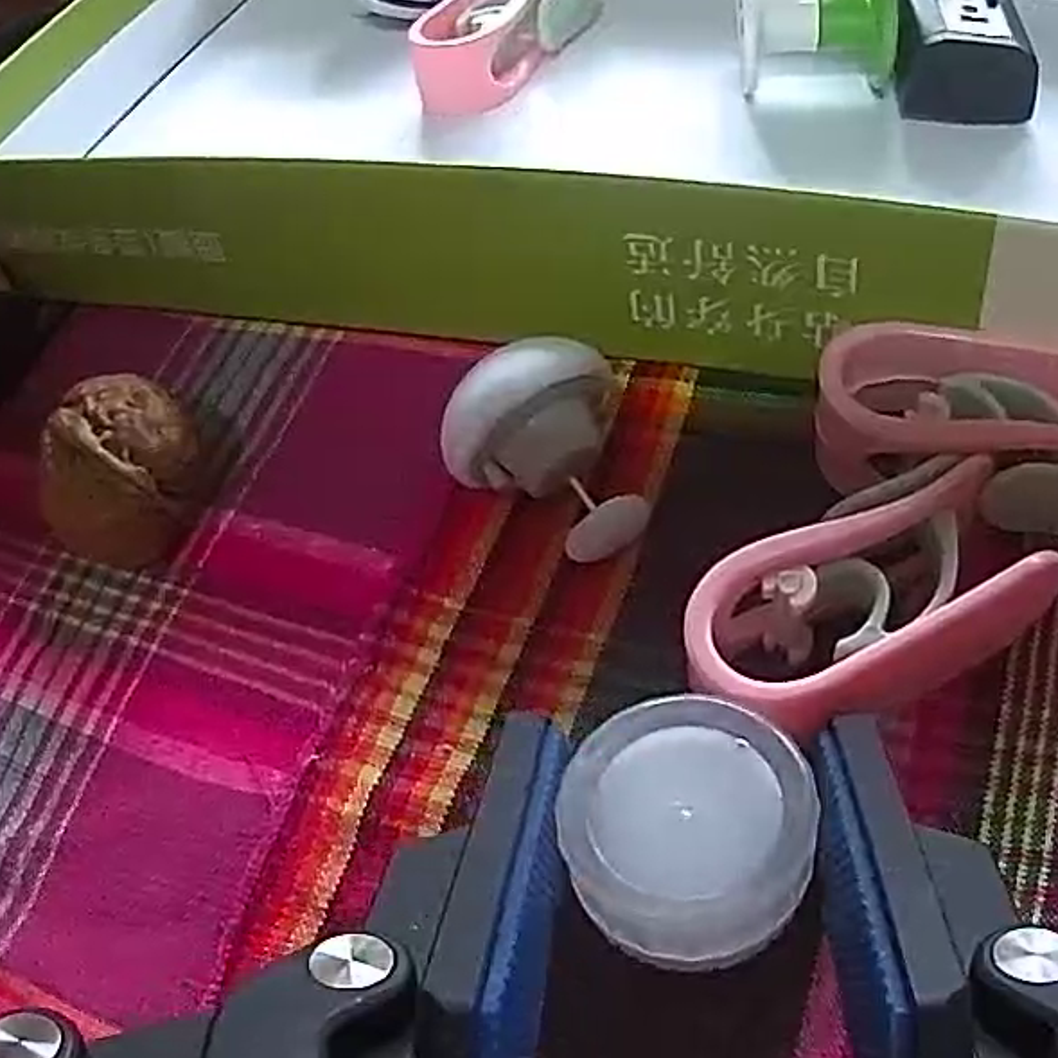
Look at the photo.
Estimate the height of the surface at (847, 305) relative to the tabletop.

Around 19 mm

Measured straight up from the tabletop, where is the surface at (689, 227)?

Around 30 mm

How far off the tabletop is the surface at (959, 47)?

Around 20 mm

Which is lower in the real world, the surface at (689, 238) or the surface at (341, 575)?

The surface at (341, 575)

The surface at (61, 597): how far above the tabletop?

Around 0 mm

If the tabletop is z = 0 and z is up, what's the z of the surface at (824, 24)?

Around 20 mm

